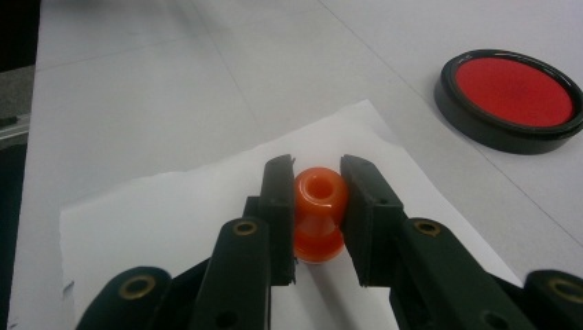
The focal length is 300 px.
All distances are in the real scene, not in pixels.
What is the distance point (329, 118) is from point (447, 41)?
0.115m

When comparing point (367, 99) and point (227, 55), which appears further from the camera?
point (227, 55)

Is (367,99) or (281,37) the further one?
(281,37)

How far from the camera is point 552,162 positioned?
141 millimetres

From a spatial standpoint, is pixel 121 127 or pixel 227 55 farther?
pixel 227 55

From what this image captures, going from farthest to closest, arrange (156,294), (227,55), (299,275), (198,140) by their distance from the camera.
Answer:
(227,55) → (198,140) → (299,275) → (156,294)

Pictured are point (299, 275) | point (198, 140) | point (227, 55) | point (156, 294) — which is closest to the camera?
point (156, 294)

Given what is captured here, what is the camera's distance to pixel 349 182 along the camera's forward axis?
0.270ft

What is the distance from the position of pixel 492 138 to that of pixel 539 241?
1.93 inches

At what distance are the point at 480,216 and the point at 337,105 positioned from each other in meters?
0.086

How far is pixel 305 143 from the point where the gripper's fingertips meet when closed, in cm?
3.8

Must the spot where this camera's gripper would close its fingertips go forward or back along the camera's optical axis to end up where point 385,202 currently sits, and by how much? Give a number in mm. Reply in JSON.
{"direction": "back", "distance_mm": 43}

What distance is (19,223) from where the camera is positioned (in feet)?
0.394

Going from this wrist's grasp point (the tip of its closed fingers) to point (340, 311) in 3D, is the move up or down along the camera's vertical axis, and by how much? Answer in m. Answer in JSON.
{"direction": "down", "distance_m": 0.044}

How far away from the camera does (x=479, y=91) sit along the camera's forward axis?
0.500ft

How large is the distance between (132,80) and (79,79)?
32 mm

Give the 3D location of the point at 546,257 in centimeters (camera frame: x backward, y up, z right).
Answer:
(-11.4, -3.6, 9.8)

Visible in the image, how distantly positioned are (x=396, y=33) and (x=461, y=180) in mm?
122

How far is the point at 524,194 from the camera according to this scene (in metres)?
0.130

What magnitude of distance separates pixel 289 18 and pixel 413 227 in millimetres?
196

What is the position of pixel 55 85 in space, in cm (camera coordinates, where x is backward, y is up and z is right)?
(-17.1, 4.5, -13.6)

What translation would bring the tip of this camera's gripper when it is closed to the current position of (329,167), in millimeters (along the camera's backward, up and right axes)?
(-26, 5, 9)

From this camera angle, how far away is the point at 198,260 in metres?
0.111

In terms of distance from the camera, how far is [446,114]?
156 millimetres

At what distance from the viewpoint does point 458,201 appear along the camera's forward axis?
0.128 metres

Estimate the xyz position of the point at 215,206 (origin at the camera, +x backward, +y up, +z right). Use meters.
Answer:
(-0.125, -0.018, -0.032)

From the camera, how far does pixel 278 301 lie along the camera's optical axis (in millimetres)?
103
